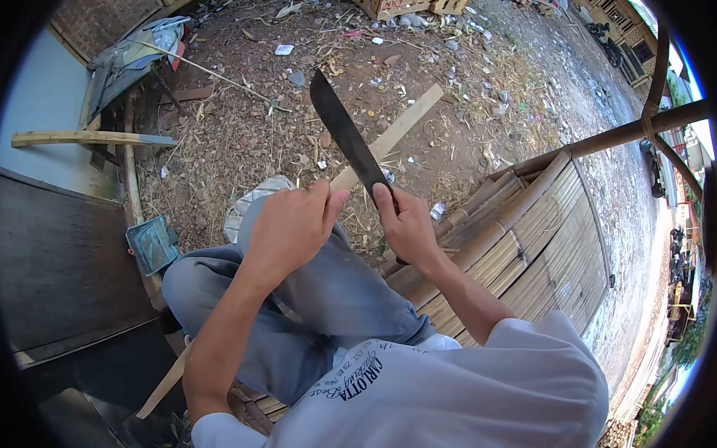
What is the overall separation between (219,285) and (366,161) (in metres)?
0.254

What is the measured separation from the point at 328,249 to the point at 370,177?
106mm

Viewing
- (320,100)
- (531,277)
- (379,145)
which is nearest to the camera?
(320,100)

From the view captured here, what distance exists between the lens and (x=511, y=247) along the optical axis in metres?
0.609

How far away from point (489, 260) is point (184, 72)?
2147mm

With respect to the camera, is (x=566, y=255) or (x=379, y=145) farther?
(x=566, y=255)

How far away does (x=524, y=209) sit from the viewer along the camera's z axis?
0.632 m

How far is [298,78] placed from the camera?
1.249 metres

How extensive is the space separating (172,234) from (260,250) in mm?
1268

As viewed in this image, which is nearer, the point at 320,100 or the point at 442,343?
the point at 320,100

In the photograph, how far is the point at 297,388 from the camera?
1.013ft

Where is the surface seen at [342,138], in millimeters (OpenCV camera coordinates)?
(-18, -98, 262)

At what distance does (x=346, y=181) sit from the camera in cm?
28.2

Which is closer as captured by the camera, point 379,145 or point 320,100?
point 320,100

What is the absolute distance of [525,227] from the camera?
61.9cm

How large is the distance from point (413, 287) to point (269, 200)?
42.2 centimetres

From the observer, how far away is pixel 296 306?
1.016 ft

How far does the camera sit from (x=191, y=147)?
1119 millimetres

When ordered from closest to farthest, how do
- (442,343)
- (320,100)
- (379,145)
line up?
(320,100)
(379,145)
(442,343)

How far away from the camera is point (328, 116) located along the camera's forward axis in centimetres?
24.5

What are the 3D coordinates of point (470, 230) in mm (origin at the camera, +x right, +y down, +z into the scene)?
(502, 32, 993)

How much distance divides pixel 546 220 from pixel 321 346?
786mm

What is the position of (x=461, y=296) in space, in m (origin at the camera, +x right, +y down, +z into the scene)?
(0.144, 0.102, 0.305)
